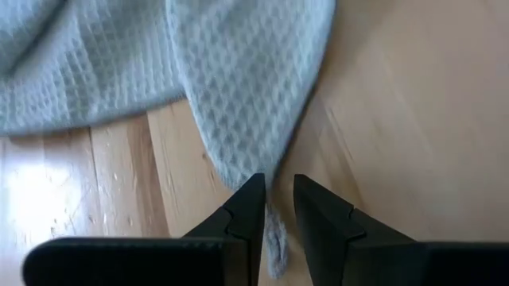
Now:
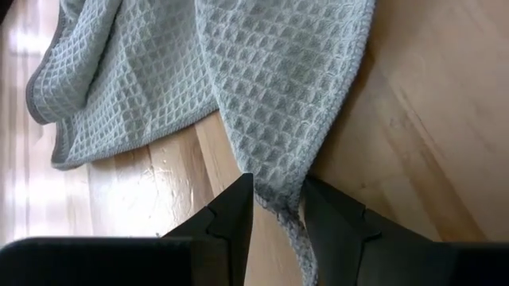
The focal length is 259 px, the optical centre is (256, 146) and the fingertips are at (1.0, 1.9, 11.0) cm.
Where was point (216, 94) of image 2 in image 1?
[188, 85]
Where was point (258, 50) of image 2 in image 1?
[229, 53]
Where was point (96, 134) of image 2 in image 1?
[26, 106]
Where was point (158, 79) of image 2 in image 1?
[112, 60]
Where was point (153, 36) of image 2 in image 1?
[112, 18]
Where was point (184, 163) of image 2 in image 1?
[131, 148]
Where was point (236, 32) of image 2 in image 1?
[210, 35]
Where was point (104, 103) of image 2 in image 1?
[42, 75]
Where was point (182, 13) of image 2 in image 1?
[146, 3]
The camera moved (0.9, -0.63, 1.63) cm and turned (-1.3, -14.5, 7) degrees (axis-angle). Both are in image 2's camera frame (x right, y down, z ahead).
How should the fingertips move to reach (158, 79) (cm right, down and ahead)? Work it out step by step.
Match in image 1: (112, 60)
Lens distortion: small, but there's too little parallax to triangulate reliably
Estimated depth ≈ 17.7 cm
Right of the camera = (x - centre x) · depth / focal length = (158 - 256) · 17.7 / 259 = -6.7 cm
Down from the camera = (y - centre y) · depth / focal length = (79 - 146) · 17.7 / 259 = -4.6 cm
From the fingertips = (right, down, depth) - fingertips = (-6.7, -4.6, 17.7) - (1.0, 1.9, 11.0) = (-7.7, -6.5, 6.7) cm
Between the fingers? no
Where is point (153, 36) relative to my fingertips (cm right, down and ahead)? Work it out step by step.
Match in image 1: (112, 18)
Lens distortion: small
Without the rotation = (112, 18) rotated by (1.3, 14.5, -7) degrees = (175, 37)
Disparity in x = 175 - 153 = 22 px
Pixels from centre = 175 - 256 = -81 px
Depth = (focal length · move right - pixels from centre · move ahead) / disparity = (259 · 0.9 - (-81) · 1.63) / 22 = (233.1 - (-132.03)) / 22 = 365.13 / 22 = 16.6 cm
Right of the camera = (x - centre x) · depth / focal length = (153 - 256) · 16.6 / 259 = -6.6 cm
Down from the camera = (y - centre y) · depth / focal length = (36 - 146) · 16.6 / 259 = -7.1 cm
From the fingertips = (right, down, depth) - fingertips = (-6.6, -7.1, 16.6) - (1.0, 1.9, 11.0) = (-7.6, -9.0, 5.6) cm
Between the fingers? no
